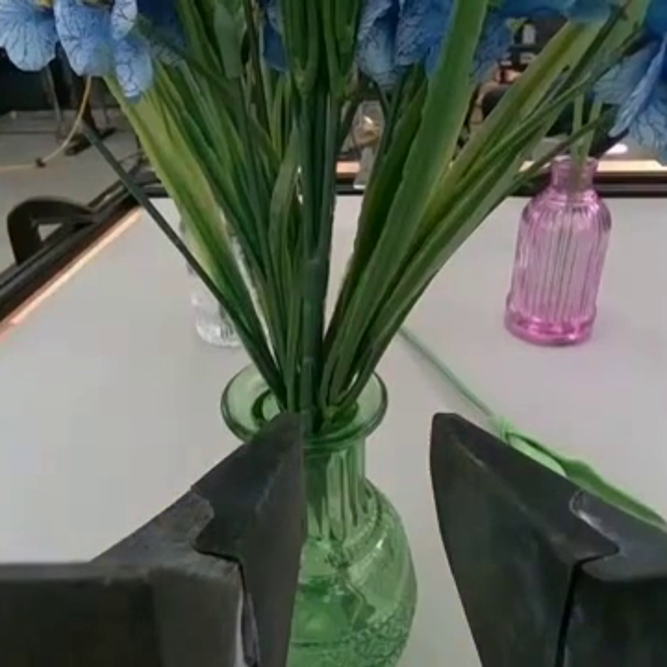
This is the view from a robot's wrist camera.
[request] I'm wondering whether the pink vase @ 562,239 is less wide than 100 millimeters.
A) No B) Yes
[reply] B)
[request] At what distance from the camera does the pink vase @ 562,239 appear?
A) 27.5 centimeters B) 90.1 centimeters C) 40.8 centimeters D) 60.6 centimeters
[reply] C)
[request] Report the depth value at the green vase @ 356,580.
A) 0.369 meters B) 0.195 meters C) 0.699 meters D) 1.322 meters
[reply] B)
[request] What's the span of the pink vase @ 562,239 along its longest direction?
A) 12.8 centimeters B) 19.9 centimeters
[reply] A)
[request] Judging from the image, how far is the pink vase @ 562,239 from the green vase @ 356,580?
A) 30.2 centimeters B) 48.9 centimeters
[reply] A)
